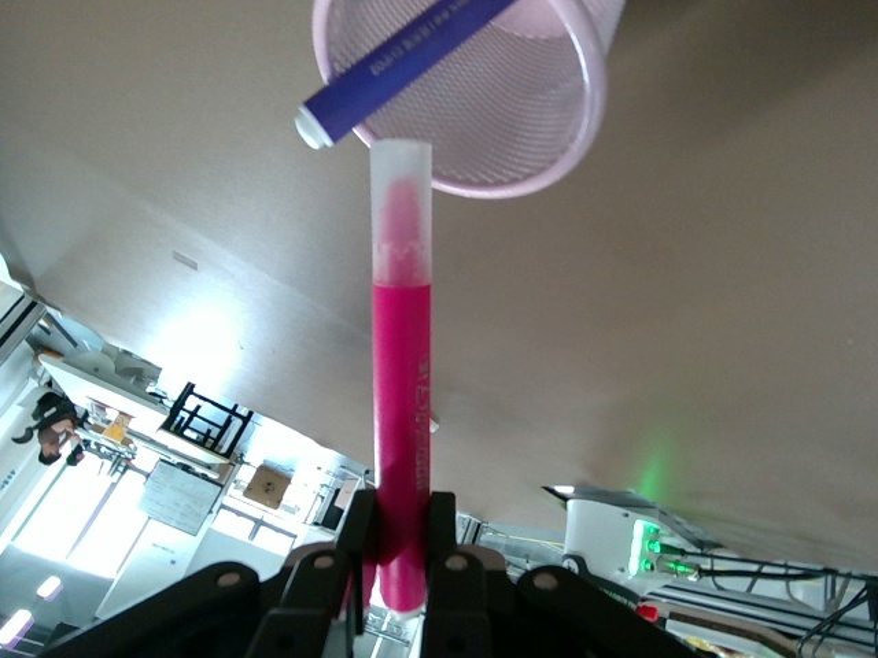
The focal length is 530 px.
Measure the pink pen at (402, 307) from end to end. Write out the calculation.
True size: about 12.4 cm
Edge pixels: (400, 140), (406, 613)
Size in the image = sqrt((406 - 400)^2 + (613 - 140)^2) = 473 px
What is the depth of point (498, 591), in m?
0.114
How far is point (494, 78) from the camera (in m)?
0.201
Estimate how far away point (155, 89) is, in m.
0.357
